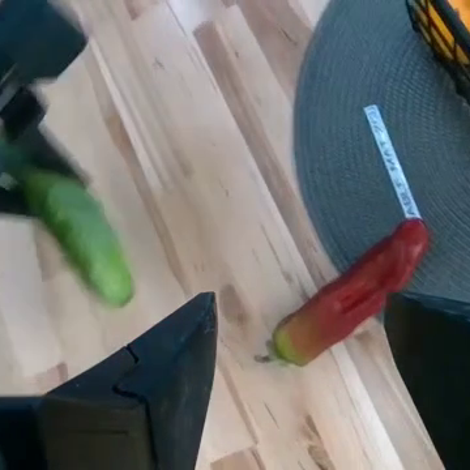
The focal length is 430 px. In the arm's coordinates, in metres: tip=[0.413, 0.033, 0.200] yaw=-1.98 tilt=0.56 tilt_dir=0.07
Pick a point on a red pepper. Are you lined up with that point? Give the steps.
Red pepper: pixel (346, 299)
Spot straight below the gripper: (355, 298)
Offset right in the picture ≈ -0.006 m
Offset up in the picture ≈ -0.001 m
Picture right, in the arm's axes = (cos(yaw), sin(yaw)) = (cos(-1.98), sin(-1.98)) = (-0.398, -0.917)
Picture up, in the arm's axes = (-sin(yaw), cos(yaw)) = (0.917, -0.398)
Move = offset right × picture right + offset up × picture up = -0.006 × (-0.398, -0.917) + (-0.001) × (0.917, -0.398) = (0.001, 0.006) m
Goal = tip + move = (0.413, 0.033) + (0.001, 0.006) = (0.414, 0.039) m
Distance to move = √(0.001² + 0.006²) = 0.006 m
Lined up (within 0.02 m)? 0.006 < 0.02, so yes
